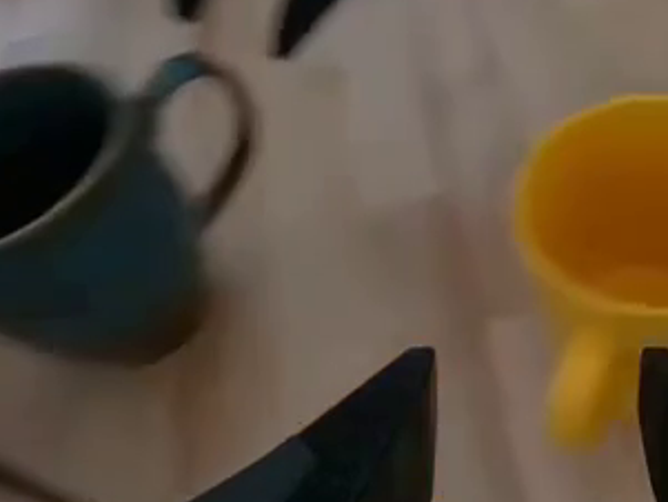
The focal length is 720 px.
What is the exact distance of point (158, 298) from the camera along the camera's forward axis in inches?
12.58

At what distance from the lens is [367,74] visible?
0.431m

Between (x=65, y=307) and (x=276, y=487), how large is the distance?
247mm

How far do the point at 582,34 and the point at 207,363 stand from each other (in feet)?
0.894

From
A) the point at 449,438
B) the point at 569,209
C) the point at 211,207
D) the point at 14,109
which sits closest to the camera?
the point at 569,209

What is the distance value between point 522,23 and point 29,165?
0.272 m

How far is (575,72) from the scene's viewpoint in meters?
0.383

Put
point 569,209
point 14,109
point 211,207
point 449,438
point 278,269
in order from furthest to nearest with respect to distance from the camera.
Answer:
point 211,207, point 278,269, point 14,109, point 449,438, point 569,209

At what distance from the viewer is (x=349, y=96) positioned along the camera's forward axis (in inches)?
16.71

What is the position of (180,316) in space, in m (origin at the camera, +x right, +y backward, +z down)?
(-0.065, -0.337, 0.029)

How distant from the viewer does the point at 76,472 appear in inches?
12.87

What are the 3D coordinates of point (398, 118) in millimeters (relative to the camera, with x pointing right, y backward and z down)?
(37, -401, -73)

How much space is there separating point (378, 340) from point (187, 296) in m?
0.086

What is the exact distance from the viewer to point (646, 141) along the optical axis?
238mm

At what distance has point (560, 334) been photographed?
0.230 meters

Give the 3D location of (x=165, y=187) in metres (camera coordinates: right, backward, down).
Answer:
(-0.064, -0.303, -0.025)

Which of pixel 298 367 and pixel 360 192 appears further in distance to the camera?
pixel 360 192

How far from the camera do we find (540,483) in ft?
0.852

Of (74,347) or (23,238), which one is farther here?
(74,347)

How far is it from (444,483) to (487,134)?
18.7cm

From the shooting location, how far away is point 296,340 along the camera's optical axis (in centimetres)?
33.3

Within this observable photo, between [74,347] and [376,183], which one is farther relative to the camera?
[376,183]

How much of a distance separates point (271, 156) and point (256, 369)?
0.433ft
